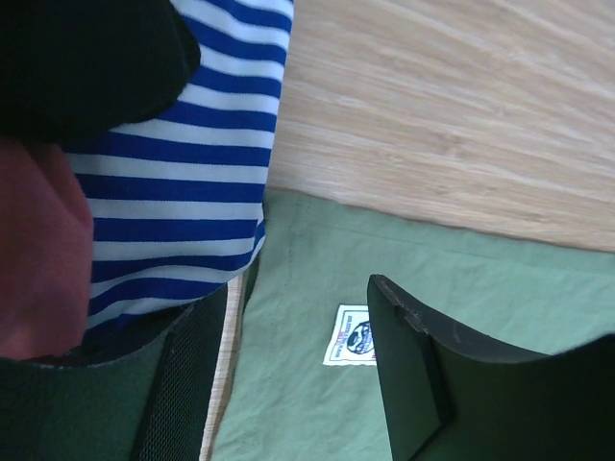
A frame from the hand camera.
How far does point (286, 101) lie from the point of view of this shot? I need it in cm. I'd say 16.9 cm.
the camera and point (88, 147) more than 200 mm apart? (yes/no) no
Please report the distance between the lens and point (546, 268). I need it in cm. Its depth is about 26.5 cm.
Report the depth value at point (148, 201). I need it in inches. Point (148, 201) sits about 3.5 in away.
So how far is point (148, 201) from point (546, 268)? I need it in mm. Just about 274 mm.
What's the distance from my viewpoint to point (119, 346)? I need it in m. About 0.077 m.
